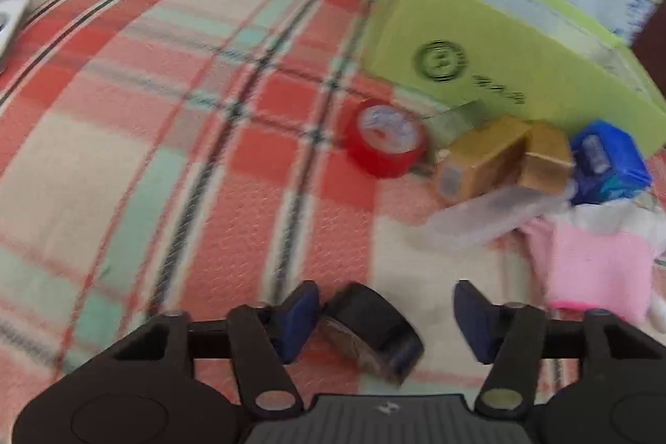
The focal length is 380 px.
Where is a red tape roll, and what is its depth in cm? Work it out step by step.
Location: (385, 138)
Edge pixels: (347, 121), (420, 158)
Apparent span = sqrt((420 - 347)**2 + (158 - 121)**2) = 82 px
Real span ~ 4.7 cm
Depth = focal length * real span / apparent span = 380 * 4.7 / 82 = 21.8 cm
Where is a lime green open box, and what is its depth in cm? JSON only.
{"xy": [502, 51], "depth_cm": 23.9}
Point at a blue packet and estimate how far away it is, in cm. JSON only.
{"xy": [607, 160], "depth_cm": 24.6}
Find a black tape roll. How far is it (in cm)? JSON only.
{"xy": [375, 328], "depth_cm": 12.7}
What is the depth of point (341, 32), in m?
0.29
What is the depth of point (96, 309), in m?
0.12
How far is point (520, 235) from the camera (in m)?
0.23
